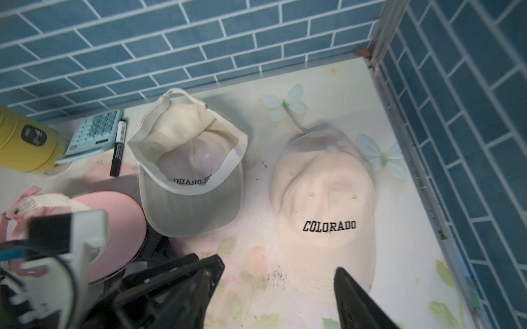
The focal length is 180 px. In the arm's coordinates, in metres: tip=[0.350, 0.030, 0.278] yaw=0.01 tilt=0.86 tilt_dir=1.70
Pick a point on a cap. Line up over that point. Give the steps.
Cap: at (324, 199)
Where the gripper would land: (286, 257)
Gap right in the image ≈ 0.066 m
Gap up in the image ≈ 0.083 m
Image right, in the arm's axes = (cos(yaw), sin(yaw)) = (cos(0.01), sin(0.01)) = (1.000, 0.010)
Image up, in the arm's axes = (-sin(yaw), cos(yaw)) = (-0.010, 1.000)
Move = gap right × image right + gap up × image up = 0.066 × (1.000, 0.010) + 0.083 × (-0.010, 1.000) = (0.065, 0.084) m
New position = tip + move = (0.350, 0.030) + (0.065, 0.084) = (0.415, 0.114) m
Length of the move = √(0.065² + 0.084²) = 0.106 m
Lined up to begin with (within 0.02 m)? 0.106 ≥ 0.02, so no
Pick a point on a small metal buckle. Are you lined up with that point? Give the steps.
Small metal buckle: at (207, 107)
Where the gripper would land: (286, 257)
Gap right in the image ≈ -0.149 m
Gap up in the image ≈ 0.262 m
Image right, in the arm's axes = (cos(yaw), sin(yaw)) = (cos(0.01), sin(0.01)) = (1.000, 0.010)
Image up, in the arm's axes = (-sin(yaw), cos(yaw)) = (-0.010, 1.000)
Move = gap right × image right + gap up × image up = -0.149 × (1.000, 0.010) + 0.262 × (-0.010, 1.000) = (-0.152, 0.261) m
New position = tip + move = (0.350, 0.030) + (-0.152, 0.261) = (0.198, 0.291) m
Length of the move = √((-0.152)² + 0.261²) = 0.302 m
Lined up (within 0.02 m)? 0.302 ≥ 0.02, so no
